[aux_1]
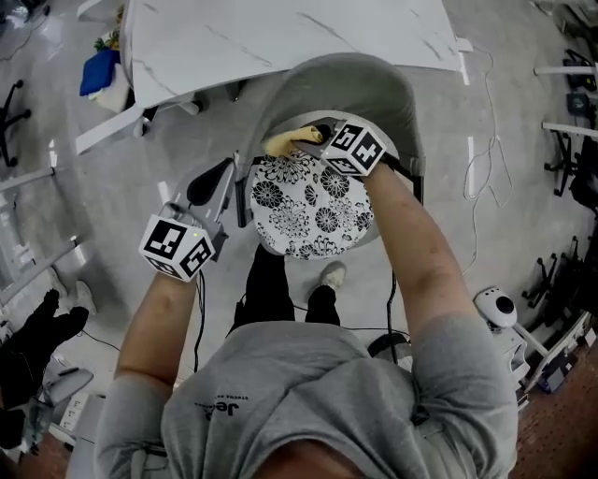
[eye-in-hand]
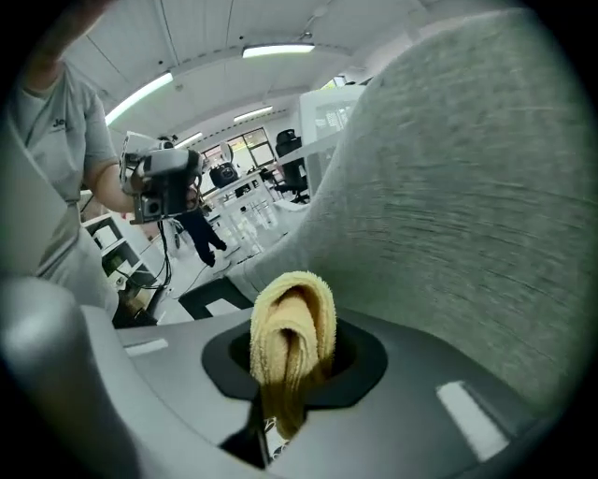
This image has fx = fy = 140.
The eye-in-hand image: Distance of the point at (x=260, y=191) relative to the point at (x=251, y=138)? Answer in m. about 4.83 m
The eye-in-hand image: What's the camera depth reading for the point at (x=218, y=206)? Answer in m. about 1.27 m
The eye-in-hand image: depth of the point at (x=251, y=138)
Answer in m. about 4.82 m
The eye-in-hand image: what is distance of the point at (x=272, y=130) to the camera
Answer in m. about 4.94 m
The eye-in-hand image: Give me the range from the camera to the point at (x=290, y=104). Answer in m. about 4.14 m
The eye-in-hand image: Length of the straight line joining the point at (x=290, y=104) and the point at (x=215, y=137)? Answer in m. about 3.03 m
